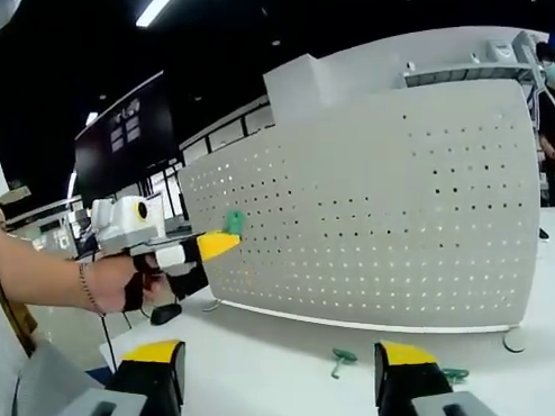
how far apart the spot near (385, 205) and point (361, 240)

67 millimeters

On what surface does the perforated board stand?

On a white tabletop.

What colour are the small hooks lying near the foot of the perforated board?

The small hooks are green.

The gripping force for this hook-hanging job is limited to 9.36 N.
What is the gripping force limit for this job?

The gripping force limit for this job is 9.36 N.

Which one is closer to the lens, the spot near (385, 205) or point (384, 44), in this image?

The spot near (385, 205)

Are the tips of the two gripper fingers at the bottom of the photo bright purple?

No, the tips of those gripper fingers are yellow.

